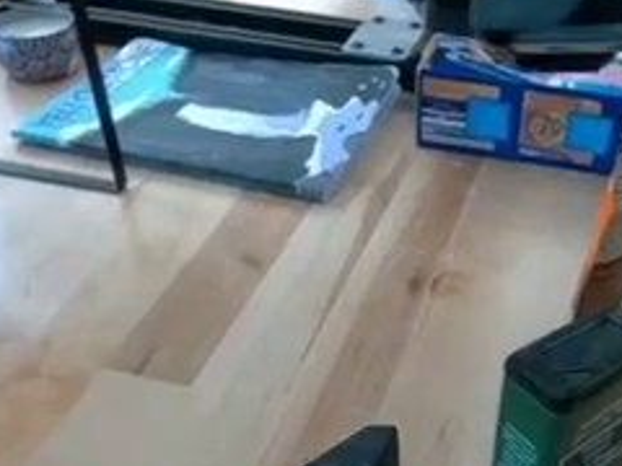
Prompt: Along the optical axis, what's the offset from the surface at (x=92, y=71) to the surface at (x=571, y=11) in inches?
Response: -10.7 inches.

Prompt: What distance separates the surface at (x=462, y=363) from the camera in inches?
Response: 15.9 inches.

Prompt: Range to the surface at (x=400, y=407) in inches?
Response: 15.0 inches.

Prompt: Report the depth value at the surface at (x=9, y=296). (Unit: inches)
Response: 18.4 inches.

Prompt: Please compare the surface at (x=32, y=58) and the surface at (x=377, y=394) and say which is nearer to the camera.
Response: The surface at (x=377, y=394).

